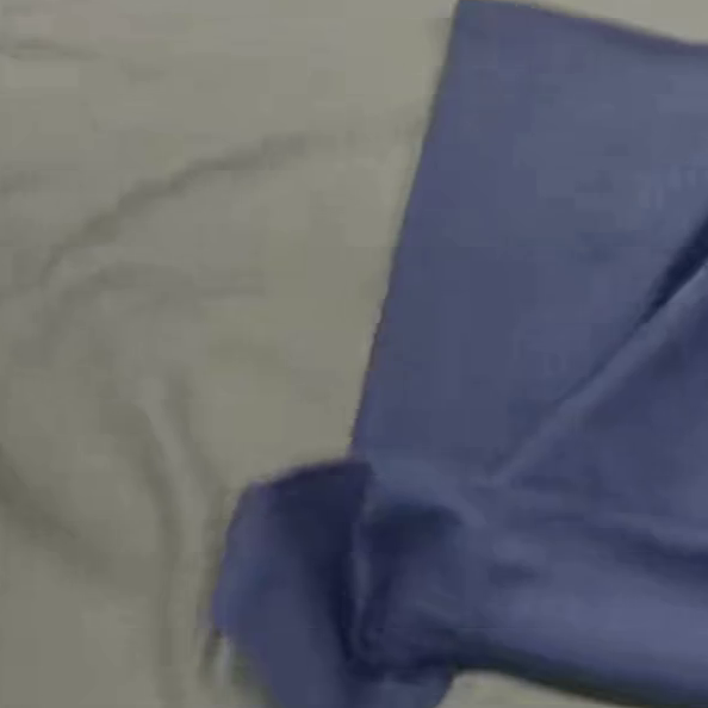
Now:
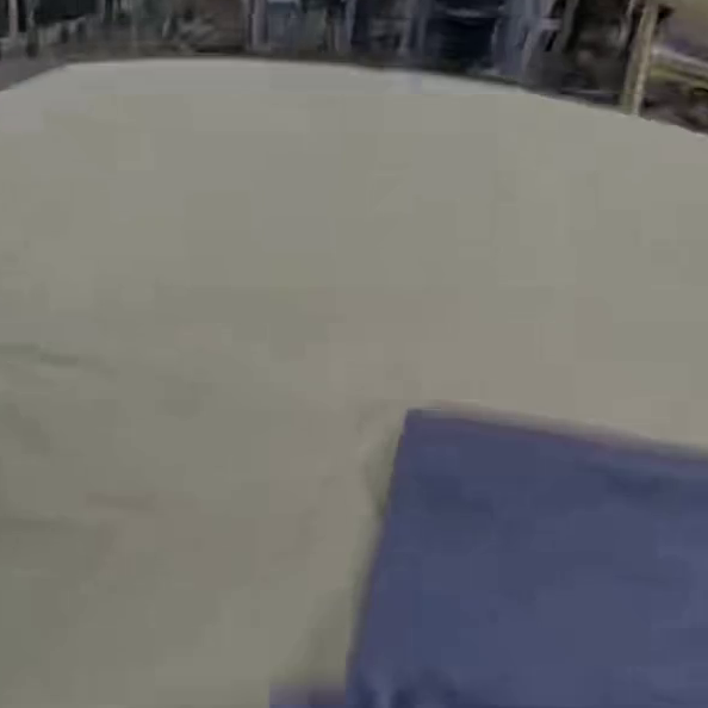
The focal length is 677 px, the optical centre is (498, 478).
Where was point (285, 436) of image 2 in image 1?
[351, 12]
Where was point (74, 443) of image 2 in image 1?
[180, 27]
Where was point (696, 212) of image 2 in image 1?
out of view
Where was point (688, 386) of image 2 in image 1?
[665, 8]
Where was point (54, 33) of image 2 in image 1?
out of view
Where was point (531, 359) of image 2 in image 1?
out of view
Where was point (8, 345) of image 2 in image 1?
out of view
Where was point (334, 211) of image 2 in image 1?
out of view
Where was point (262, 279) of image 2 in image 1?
out of view
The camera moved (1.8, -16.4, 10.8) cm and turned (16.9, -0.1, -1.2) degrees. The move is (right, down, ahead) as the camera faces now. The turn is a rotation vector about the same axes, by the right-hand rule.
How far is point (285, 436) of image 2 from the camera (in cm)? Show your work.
Same point in image 1: (351, 12)
Lens distortion: too large to triangulate
Depth by eye ≈ 33.0 cm
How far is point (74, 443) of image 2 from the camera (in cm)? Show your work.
Same point in image 1: (180, 27)
Lens distortion: too large to triangulate
Depth by eye ≈ 30.1 cm
